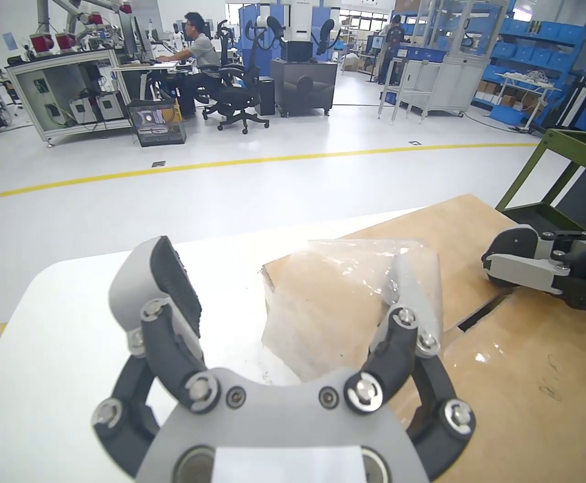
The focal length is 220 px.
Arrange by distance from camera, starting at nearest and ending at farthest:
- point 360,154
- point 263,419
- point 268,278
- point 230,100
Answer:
point 263,419 < point 268,278 < point 360,154 < point 230,100

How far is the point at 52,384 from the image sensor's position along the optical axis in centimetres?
25.6

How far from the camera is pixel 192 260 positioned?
1.367 feet

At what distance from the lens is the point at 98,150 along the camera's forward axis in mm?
2285

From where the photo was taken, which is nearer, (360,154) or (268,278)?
(268,278)

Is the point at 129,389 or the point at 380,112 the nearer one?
the point at 129,389

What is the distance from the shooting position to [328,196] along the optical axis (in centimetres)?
174.7

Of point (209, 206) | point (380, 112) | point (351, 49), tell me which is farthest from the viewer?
point (351, 49)

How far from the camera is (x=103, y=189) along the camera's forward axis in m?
1.728

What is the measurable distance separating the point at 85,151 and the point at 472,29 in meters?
6.012

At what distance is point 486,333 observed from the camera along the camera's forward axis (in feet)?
0.517

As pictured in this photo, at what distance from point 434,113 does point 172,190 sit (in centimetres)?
458.6

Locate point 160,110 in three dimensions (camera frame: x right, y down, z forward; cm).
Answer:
(-133.3, -142.5, 225.2)

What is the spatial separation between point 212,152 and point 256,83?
113.4 cm

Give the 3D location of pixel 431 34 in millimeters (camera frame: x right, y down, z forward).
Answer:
(2674, -3847, 3630)

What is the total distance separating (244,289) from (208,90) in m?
3.365

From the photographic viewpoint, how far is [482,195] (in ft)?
6.074

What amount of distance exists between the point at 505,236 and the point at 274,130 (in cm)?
303.7

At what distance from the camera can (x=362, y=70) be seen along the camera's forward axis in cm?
614.5

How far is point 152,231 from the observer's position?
1.381m

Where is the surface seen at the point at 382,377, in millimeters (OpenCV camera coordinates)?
(30, 41, 66)

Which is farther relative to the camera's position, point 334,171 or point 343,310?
point 334,171

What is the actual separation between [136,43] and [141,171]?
161.2cm
